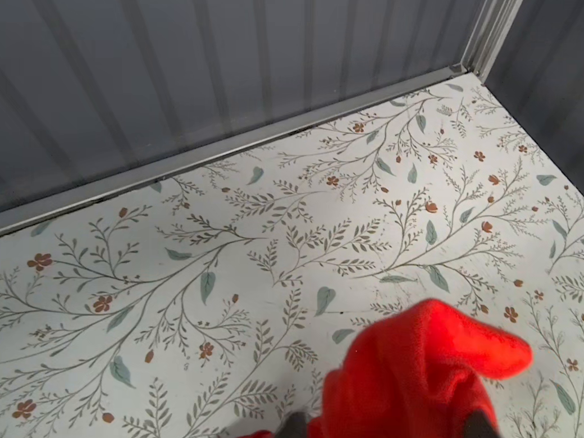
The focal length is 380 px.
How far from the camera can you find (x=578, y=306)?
377 mm

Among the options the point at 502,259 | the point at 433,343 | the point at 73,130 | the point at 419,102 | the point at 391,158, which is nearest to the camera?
the point at 433,343

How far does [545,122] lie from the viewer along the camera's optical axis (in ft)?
1.717

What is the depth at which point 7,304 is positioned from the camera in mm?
415

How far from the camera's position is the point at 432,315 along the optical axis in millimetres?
106

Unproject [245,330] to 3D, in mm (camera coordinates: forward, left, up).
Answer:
(391, 41, -101)

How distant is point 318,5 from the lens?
0.428 metres

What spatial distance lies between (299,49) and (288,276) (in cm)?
25.4

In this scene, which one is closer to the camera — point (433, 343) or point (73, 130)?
point (433, 343)

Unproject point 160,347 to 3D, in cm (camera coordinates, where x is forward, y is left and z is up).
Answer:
(38.8, 11.5, -11.1)

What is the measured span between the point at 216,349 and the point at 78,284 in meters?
0.145

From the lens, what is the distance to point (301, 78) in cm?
50.5

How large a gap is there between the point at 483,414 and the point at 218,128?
0.480 metres

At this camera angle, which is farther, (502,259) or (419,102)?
(419,102)

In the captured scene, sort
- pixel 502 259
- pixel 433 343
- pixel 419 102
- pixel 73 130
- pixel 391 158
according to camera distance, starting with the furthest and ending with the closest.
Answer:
pixel 419 102 > pixel 391 158 > pixel 73 130 > pixel 502 259 > pixel 433 343

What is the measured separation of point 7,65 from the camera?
0.374 m

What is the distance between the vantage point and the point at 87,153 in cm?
47.2

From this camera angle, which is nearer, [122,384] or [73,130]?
[122,384]

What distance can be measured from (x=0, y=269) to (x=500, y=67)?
27.18 inches

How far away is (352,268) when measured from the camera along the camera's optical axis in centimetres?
41.6

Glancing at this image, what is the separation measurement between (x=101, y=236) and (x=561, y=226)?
1.761ft

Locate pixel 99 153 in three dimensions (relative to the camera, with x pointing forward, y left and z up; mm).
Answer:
(479, 202, 68)

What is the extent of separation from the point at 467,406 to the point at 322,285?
320 millimetres
